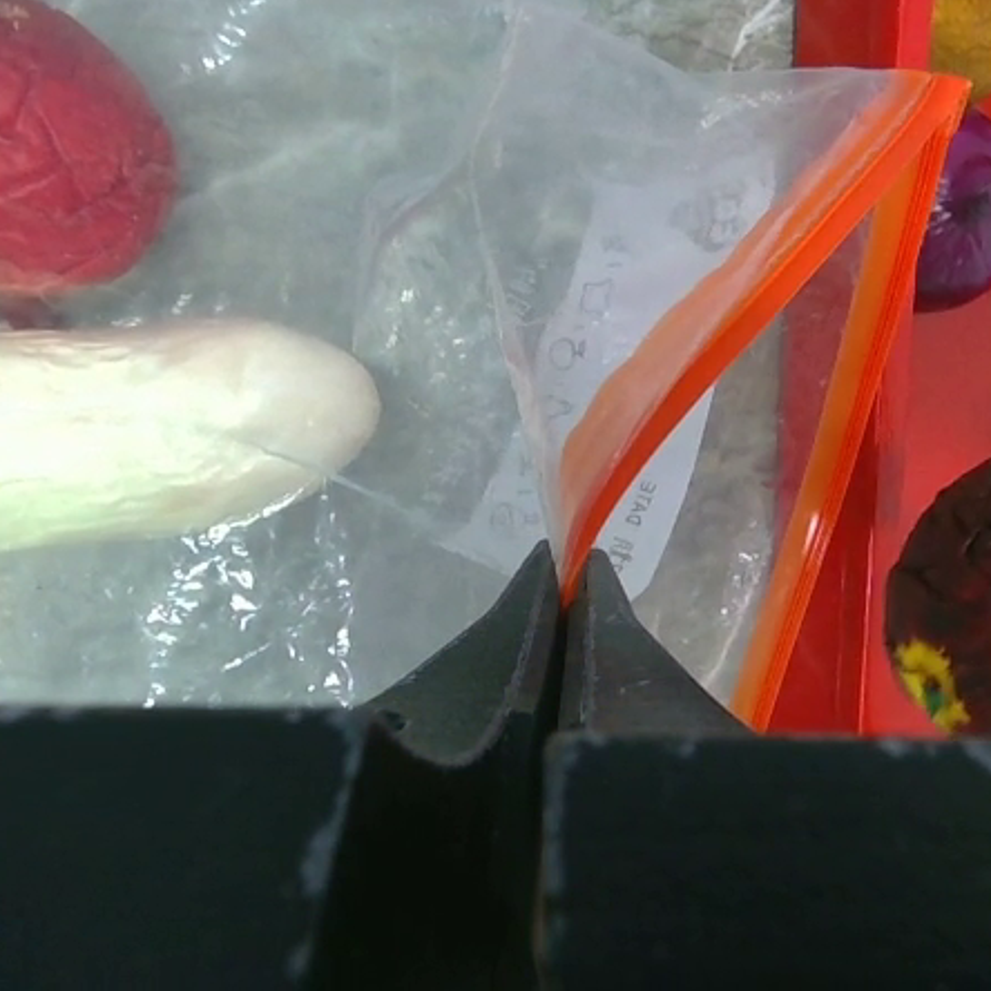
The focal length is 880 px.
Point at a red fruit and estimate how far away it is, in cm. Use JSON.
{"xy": [36, 143], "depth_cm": 20.8}
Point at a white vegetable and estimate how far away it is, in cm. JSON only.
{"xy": [175, 427], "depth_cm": 22.6}
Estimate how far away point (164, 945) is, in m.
0.028
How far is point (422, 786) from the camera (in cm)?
4.3
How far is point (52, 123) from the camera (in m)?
0.210
